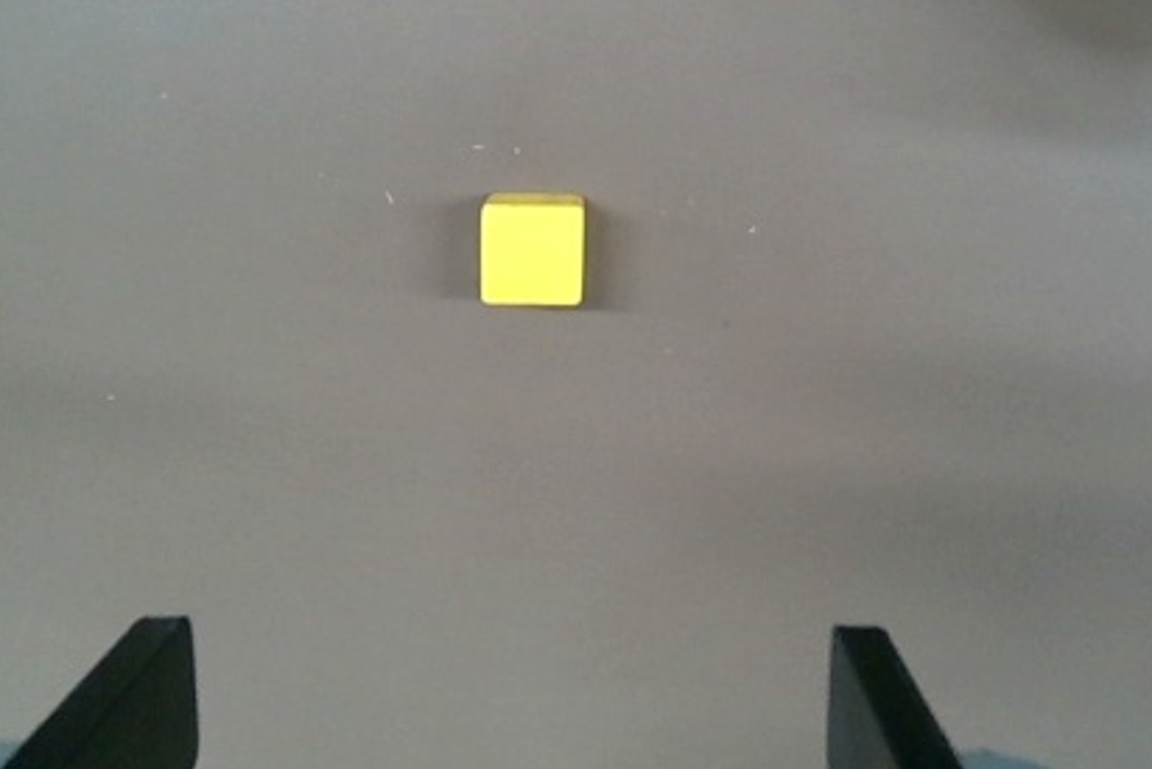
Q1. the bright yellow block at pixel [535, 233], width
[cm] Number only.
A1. 4.9

